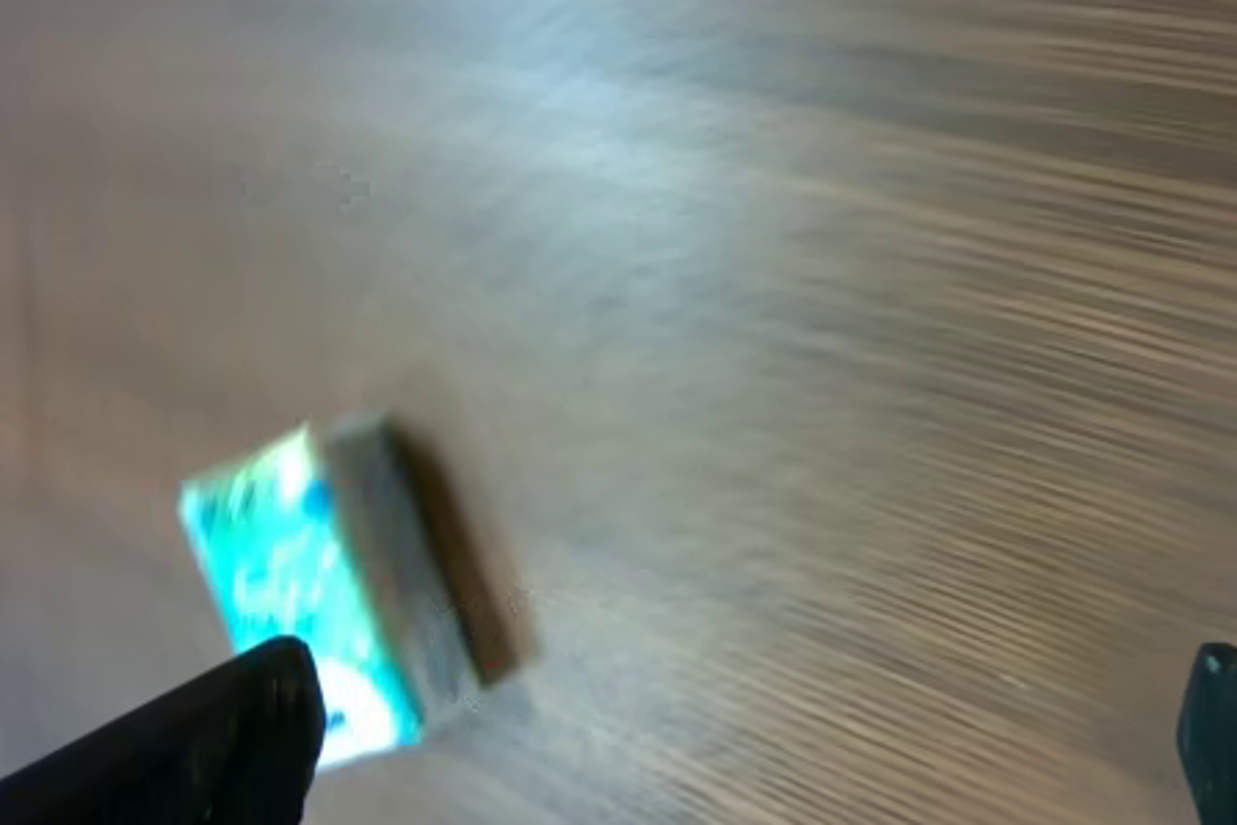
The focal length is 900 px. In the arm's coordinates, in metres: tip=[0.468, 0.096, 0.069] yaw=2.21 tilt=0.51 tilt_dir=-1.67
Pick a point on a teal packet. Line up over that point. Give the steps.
Teal packet: pixel (302, 520)
Where the gripper would land: (912, 508)
Offset right in the picture ≈ -0.134 m
Offset up in the picture ≈ -0.013 m
Picture right, in the arm's axes = (cos(yaw), sin(yaw)) = (cos(2.21), sin(2.21)) = (-0.597, 0.803)
Picture up, in the arm's axes = (-sin(yaw), cos(yaw)) = (-0.803, -0.597)
Move = offset right * picture right + offset up * picture up = -0.134 * (-0.597, 0.803) + (-0.013) * (-0.803, -0.597) = (0.090, -0.100) m
New position = tip + move = (0.468, 0.096) + (0.090, -0.100) = (0.558, -0.004) m
Length of the move = sqrt(0.090^2 + (-0.100)^2) = 0.135 m
Lined up to begin with (within 0.02 m)? 0.135 >= 0.02, so no
